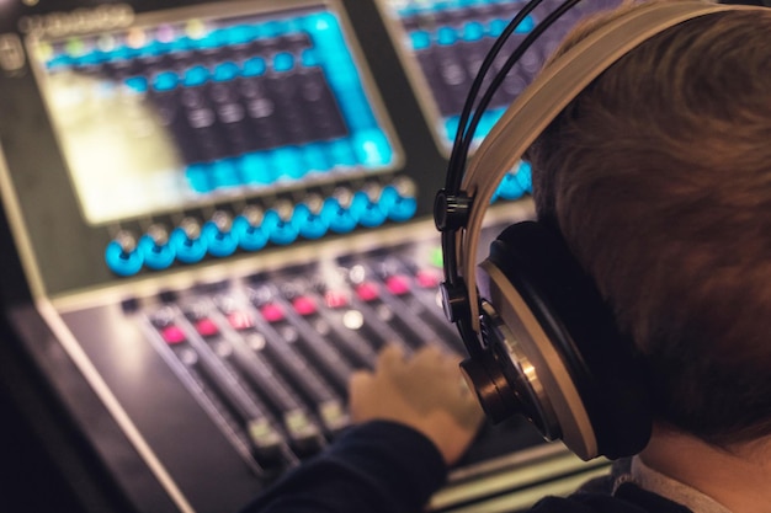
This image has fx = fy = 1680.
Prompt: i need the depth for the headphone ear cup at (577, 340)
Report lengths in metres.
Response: The camera is 0.733 metres from the headphone ear cup at (577, 340).

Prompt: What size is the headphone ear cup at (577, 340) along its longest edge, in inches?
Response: Around 4.4 inches long.

